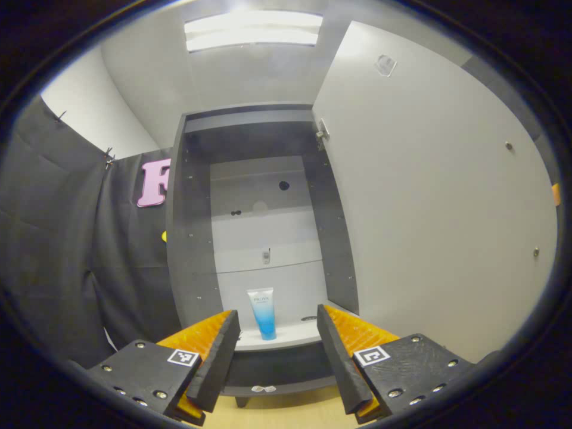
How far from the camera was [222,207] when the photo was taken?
680 millimetres

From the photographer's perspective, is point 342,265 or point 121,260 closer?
point 342,265

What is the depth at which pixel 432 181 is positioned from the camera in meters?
0.17

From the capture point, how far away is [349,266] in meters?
0.42

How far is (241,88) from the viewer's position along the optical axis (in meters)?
1.56

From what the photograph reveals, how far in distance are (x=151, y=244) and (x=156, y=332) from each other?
0.58 meters

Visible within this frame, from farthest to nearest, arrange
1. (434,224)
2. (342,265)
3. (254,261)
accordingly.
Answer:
(254,261)
(342,265)
(434,224)

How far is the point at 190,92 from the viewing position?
1427mm

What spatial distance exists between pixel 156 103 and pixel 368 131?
2289 millimetres

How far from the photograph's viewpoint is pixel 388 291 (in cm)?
26.6

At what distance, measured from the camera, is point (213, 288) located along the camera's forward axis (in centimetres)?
51.7

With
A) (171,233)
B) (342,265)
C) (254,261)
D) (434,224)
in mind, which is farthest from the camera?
(254,261)

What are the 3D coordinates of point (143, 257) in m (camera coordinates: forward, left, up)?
(0.779, 0.747, -0.259)

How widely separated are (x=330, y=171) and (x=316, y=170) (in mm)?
131

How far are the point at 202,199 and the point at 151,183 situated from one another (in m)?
0.66

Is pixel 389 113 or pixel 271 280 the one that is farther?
pixel 271 280

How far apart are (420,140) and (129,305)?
1.31 m

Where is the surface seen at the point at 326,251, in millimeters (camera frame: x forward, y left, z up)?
(593, -132, -135)

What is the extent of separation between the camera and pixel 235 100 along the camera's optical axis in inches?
68.93

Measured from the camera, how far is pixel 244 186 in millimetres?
714

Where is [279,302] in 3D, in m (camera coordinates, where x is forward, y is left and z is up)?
(0.607, 0.021, -0.351)

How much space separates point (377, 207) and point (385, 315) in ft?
0.72
